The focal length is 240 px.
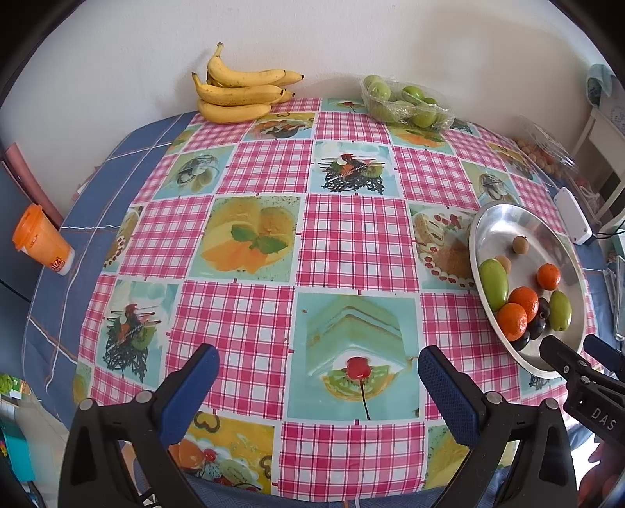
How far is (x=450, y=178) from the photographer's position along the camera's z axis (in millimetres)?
301

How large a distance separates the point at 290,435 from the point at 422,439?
0.113m

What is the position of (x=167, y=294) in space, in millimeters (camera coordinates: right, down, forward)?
(-163, 21, 225)

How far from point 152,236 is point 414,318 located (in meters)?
0.330

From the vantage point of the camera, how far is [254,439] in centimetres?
16.2

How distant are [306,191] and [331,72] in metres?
0.345

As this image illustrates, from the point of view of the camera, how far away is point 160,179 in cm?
31.7

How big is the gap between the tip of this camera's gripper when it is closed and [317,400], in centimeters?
8.5

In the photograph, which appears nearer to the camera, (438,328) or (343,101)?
(438,328)

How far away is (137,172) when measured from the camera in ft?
1.115

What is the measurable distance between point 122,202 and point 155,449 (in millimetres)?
433

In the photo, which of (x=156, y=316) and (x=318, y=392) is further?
(x=156, y=316)

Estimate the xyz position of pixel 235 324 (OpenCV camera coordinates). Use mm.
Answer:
(-76, 46, 212)

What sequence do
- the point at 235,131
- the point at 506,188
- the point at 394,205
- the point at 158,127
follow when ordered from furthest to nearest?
the point at 158,127
the point at 235,131
the point at 506,188
the point at 394,205

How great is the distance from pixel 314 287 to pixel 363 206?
0.388 ft

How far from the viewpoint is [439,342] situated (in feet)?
0.653

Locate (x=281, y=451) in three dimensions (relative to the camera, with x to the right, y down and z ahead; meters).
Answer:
(-0.029, 0.145, 0.158)

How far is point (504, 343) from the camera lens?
0.533 ft

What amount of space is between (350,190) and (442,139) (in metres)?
0.250

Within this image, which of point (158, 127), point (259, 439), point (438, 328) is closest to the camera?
point (259, 439)

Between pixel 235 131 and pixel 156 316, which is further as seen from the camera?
pixel 235 131

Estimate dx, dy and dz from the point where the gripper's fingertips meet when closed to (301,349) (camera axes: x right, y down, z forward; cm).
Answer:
(-1.3, 3.0, 7.1)

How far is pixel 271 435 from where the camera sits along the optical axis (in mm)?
165

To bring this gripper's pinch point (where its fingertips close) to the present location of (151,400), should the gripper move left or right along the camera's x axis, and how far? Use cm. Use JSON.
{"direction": "left", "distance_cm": 5.6}

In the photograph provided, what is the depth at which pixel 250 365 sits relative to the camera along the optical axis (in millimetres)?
194

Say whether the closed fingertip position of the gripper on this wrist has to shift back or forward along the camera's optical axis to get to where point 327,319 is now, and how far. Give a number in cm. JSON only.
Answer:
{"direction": "forward", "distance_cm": 8.2}

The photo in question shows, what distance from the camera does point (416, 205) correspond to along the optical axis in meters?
0.273
